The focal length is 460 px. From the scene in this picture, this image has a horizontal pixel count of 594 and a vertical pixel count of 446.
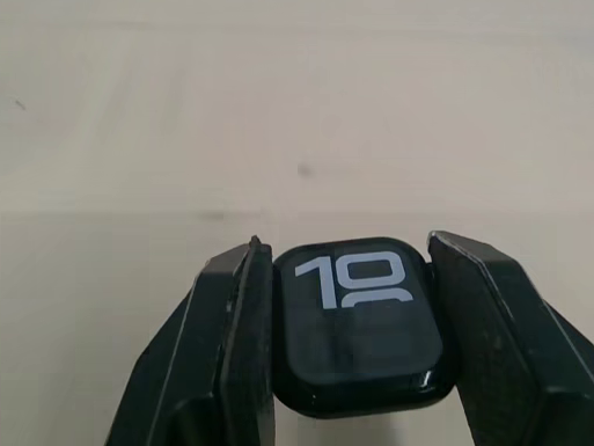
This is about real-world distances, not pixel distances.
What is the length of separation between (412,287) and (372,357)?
17mm

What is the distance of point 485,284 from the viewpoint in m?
0.071

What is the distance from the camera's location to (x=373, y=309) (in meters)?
0.083

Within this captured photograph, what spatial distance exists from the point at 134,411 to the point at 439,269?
61 mm

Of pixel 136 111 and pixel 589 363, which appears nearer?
pixel 589 363

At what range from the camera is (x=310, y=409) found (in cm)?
7.5

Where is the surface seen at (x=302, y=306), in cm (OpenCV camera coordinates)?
(0.1, 1.5, 8.5)

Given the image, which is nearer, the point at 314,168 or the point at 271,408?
the point at 271,408

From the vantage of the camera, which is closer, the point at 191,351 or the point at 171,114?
the point at 191,351

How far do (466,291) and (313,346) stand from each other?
1.08 inches

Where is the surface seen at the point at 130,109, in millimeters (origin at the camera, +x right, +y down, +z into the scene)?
(-84, -57, 228)

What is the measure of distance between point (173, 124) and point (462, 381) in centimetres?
18.3

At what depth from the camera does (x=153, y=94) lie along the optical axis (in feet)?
0.781

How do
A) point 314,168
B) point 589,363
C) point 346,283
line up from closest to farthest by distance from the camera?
point 589,363
point 346,283
point 314,168

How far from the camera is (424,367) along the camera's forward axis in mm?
75

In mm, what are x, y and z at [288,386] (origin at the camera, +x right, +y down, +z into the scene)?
(-1, 27, 76)

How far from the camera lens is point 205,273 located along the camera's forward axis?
7.7 centimetres

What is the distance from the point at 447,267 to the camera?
0.288 feet

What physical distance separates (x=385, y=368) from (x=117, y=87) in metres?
0.220

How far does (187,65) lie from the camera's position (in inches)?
10.23

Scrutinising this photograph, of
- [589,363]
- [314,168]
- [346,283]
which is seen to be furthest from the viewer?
[314,168]

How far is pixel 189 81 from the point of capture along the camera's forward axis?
0.248 m

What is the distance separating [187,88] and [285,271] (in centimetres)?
18.0
